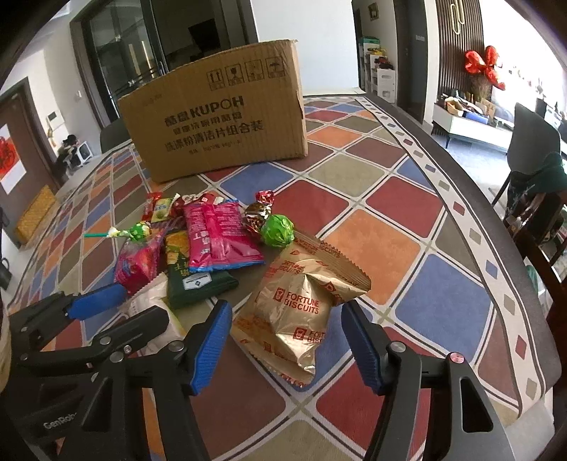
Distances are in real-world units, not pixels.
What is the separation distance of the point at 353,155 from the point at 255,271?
7.70 inches

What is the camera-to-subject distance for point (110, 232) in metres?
0.161

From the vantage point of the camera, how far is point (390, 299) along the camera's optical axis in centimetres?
13.2

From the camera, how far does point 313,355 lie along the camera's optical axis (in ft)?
0.339

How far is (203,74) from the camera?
0.169 m

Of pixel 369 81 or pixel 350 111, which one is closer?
pixel 350 111

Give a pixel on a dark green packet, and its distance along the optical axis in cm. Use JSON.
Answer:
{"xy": [191, 280], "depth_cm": 14.3}

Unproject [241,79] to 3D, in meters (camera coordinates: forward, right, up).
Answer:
(0.178, -0.048, 0.172)

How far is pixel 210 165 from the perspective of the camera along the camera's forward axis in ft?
0.872

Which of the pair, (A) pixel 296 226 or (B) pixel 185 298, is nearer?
(B) pixel 185 298

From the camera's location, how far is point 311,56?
976 mm

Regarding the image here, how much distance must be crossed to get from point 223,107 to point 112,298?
0.221m

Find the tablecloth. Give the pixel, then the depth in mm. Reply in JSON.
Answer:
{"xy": [390, 199], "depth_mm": 194}

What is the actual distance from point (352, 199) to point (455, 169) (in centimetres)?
17.3

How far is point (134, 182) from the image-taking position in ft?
1.056

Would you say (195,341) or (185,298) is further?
(185,298)

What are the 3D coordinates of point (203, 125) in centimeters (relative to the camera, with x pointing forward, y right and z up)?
(21.8, -9.8, 14.1)

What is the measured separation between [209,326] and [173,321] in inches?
2.44

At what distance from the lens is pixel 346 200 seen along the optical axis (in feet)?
0.654
